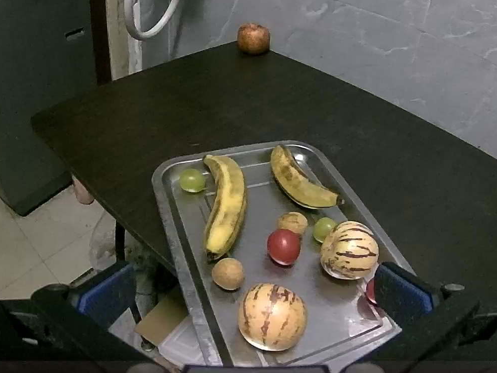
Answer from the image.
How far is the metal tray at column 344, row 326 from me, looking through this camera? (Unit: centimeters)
29.8 centimeters.
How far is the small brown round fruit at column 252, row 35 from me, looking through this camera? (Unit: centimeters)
68.1 centimeters.
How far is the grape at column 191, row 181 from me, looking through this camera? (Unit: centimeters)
39.2 centimeters.
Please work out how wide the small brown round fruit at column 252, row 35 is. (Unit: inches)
2.5 inches.
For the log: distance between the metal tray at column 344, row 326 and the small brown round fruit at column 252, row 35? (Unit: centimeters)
55.9 centimeters.
